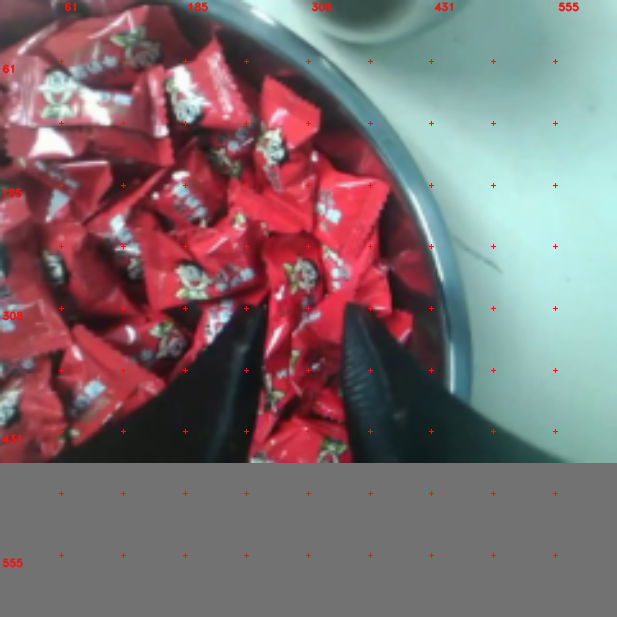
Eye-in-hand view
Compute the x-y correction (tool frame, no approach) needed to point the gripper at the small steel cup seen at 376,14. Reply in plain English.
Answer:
Along its own axes, the gripper should go toward the small steel cup seen at 376,14 by 2.1 cm right and 7.7 cm up.
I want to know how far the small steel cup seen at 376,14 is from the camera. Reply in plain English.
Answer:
The small steel cup seen at 376,14 sits 13.9 cm from the camera.
